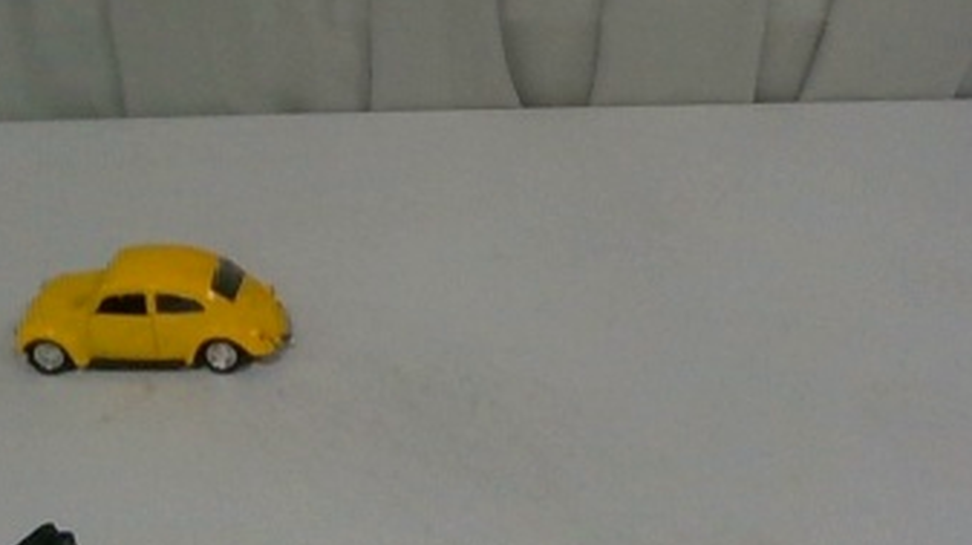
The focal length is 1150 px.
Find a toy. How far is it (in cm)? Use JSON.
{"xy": [174, 304], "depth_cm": 49.6}
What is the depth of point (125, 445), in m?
0.501
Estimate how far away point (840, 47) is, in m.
0.681
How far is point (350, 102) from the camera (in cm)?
69.4
